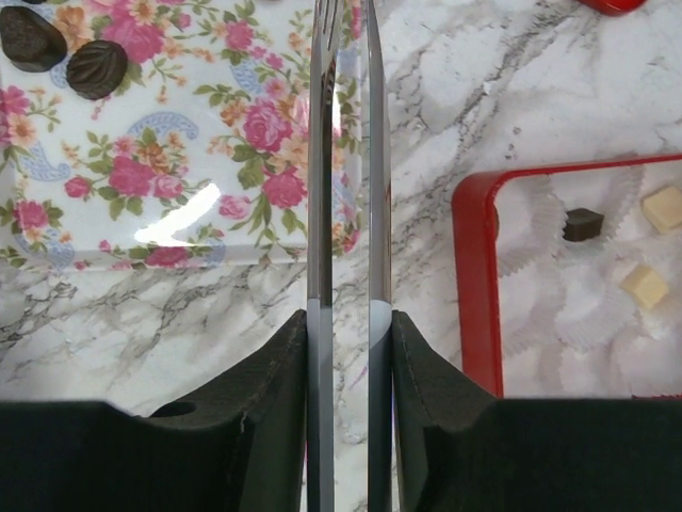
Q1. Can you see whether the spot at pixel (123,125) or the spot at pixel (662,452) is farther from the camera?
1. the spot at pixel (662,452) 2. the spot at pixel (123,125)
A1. 2

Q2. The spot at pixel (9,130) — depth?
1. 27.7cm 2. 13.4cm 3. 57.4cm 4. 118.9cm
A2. 1

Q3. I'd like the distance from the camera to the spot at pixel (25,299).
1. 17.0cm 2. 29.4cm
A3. 2

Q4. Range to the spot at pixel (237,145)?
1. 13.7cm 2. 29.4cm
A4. 2

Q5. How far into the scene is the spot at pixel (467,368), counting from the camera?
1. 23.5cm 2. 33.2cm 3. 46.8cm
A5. 2

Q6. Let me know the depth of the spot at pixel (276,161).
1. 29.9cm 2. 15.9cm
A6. 1

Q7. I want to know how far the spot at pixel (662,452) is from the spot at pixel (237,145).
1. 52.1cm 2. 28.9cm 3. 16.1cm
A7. 2

